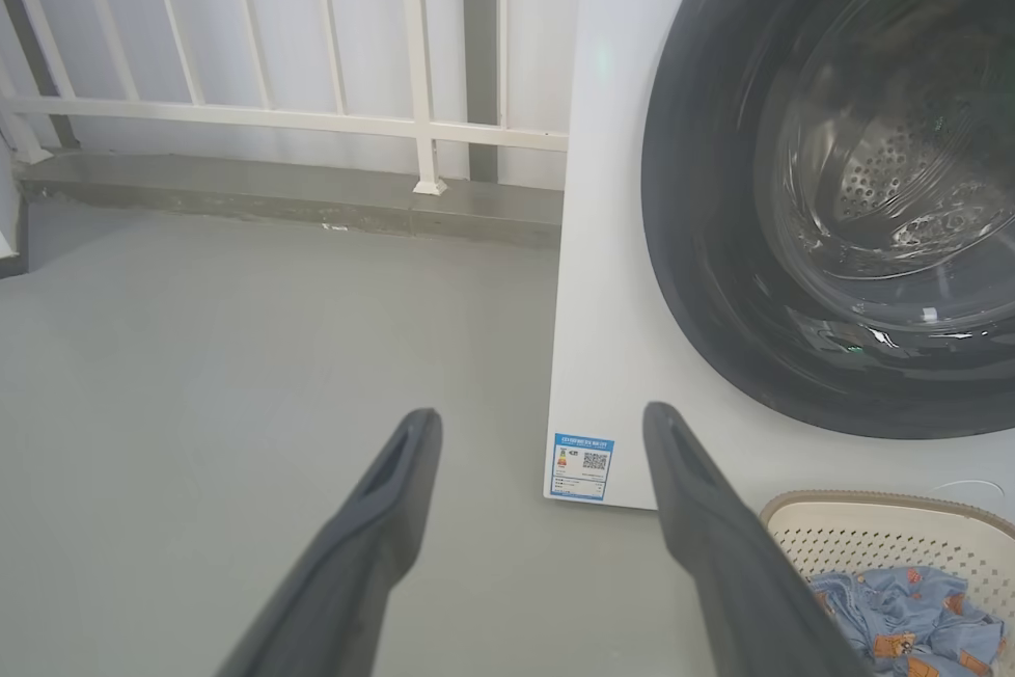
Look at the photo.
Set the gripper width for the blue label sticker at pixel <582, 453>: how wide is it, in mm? I'd put it at 61 millimetres.
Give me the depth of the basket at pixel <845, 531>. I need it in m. Approximately 0.514 metres.
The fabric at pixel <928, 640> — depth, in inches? Its depth is about 18.1 inches.
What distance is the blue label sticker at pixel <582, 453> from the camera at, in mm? The camera is 542 millimetres from the blue label sticker at pixel <582, 453>.
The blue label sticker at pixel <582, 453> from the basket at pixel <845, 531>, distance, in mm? It's about 277 millimetres.
